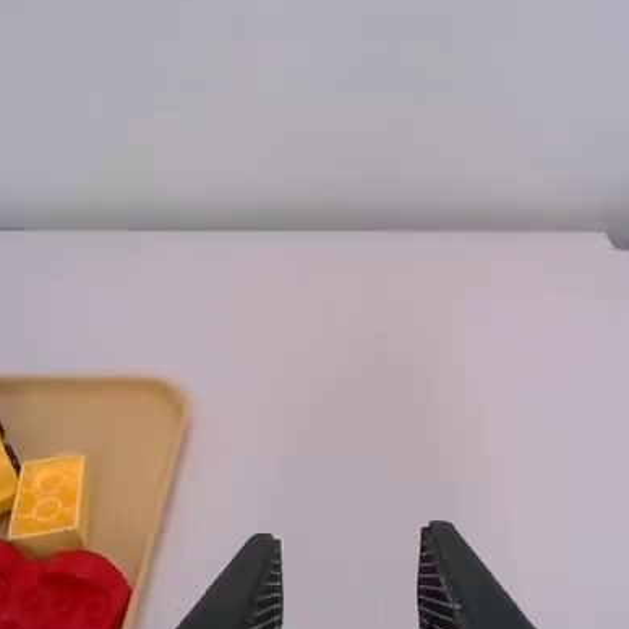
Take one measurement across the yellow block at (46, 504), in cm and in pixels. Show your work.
True span: about 3.5 cm
Opposite edges: (13, 504), (86, 504)
Span in pixels = 86 - 13 = 73 px
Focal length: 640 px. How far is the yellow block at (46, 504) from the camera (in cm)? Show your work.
Depth = focal length * true span / span in pixels = 640 * 3.5 / 73 = 30.7 cm
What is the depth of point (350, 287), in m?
0.49
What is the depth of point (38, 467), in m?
0.33
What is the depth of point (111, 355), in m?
0.43
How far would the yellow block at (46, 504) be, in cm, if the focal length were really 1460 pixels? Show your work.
Depth = focal length * true span / span in pixels = 1460 * 3.5 / 73 = 70.0 cm
